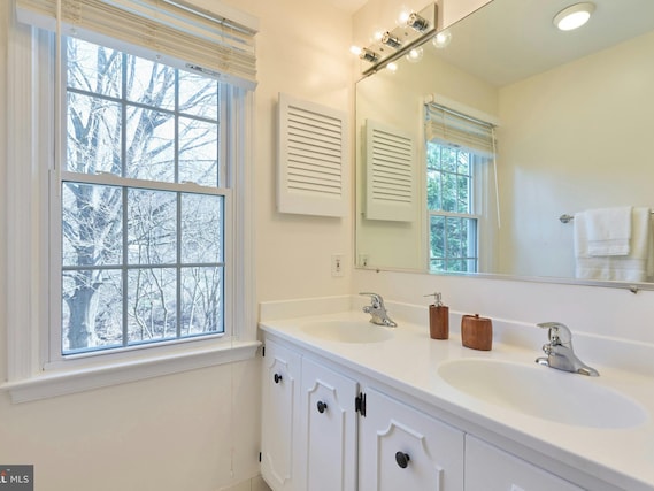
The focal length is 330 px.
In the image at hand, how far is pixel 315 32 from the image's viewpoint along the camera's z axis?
1.68m

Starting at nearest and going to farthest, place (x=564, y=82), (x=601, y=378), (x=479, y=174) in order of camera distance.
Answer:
(x=601, y=378) < (x=564, y=82) < (x=479, y=174)

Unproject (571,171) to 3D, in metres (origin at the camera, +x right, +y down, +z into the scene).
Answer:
(0.79, -0.24, 1.06)

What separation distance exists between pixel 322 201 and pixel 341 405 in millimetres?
948

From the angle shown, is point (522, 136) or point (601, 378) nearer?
point (601, 378)

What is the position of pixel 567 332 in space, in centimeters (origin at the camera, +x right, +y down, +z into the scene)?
(67, 24, 92)

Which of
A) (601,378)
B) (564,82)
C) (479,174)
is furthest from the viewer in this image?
(479,174)

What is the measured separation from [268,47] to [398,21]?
64 cm

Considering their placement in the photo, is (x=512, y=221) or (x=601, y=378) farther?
(x=512, y=221)

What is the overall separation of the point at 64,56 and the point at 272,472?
177 cm

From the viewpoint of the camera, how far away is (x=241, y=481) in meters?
1.42

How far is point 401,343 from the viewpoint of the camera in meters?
1.17

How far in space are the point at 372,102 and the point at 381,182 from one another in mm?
427

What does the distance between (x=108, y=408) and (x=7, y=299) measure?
49 centimetres

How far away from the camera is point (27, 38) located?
1.02 metres

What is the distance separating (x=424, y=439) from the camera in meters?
0.78

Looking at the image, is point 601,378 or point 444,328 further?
point 444,328

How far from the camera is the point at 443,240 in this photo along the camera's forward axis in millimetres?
1444

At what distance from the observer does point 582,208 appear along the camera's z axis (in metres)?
1.04

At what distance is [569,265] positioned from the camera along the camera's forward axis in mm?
1058

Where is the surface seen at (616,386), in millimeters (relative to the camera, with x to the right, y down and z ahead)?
(706, 345, 807)

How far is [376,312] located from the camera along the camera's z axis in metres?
1.49

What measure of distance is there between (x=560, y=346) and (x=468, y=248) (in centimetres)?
51
